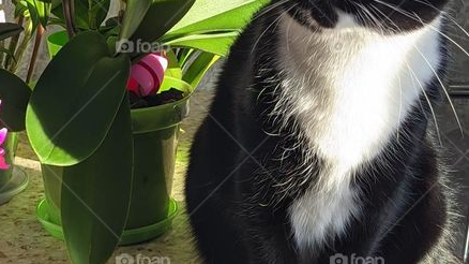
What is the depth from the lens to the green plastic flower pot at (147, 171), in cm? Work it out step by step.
Opposite edges: (41, 171), (174, 171)
True size across the line of sight ~ 14.2 cm
Apparent size = 174 - 41 = 133 px
Focal length ~ 1050 px
Distance = focal length * true size / apparent size = 1050 * 14.2 / 133 = 112.1 cm
